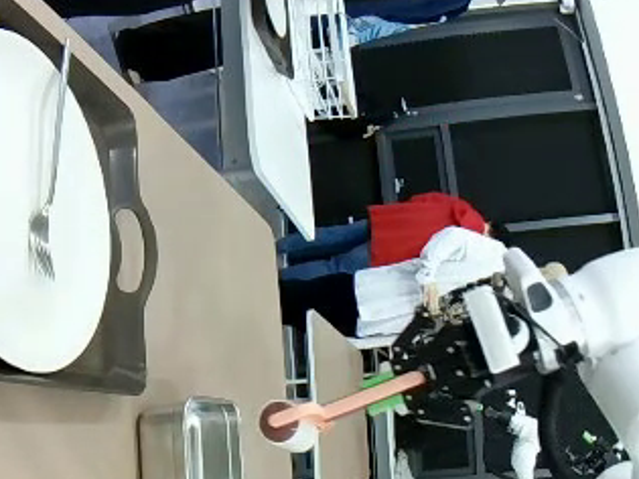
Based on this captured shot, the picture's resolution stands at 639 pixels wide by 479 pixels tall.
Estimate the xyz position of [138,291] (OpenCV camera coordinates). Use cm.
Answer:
(-17.4, 4.8, 69.5)

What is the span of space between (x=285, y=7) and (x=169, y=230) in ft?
3.646

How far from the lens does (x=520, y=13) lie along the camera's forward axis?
483.0 cm

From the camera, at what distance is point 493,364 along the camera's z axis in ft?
2.146

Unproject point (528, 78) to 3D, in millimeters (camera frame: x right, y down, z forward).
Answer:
(1390, -1087, 4718)

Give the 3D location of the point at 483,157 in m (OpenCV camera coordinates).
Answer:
(1.064, -0.543, 4.695)

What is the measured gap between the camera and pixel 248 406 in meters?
1.077

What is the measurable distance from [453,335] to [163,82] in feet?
8.892

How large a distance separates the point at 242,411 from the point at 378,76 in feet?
13.815

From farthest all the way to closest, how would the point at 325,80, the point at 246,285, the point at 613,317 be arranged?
1. the point at 325,80
2. the point at 246,285
3. the point at 613,317

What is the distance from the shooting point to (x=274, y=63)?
64.68 inches

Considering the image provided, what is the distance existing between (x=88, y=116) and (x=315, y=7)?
1.564m

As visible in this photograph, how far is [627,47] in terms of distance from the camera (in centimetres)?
439.8

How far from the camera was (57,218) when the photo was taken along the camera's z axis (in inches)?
22.04

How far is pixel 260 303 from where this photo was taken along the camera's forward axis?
48.59 inches

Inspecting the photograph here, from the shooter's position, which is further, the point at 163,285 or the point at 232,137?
the point at 232,137

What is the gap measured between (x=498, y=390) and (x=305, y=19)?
59.61 inches

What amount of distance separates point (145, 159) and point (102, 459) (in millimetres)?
348

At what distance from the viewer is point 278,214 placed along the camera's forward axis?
5.538 feet

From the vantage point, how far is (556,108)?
4625mm

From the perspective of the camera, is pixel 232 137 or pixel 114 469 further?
pixel 232 137

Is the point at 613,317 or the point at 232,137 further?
the point at 232,137

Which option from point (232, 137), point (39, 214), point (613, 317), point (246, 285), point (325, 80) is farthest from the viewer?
point (325, 80)
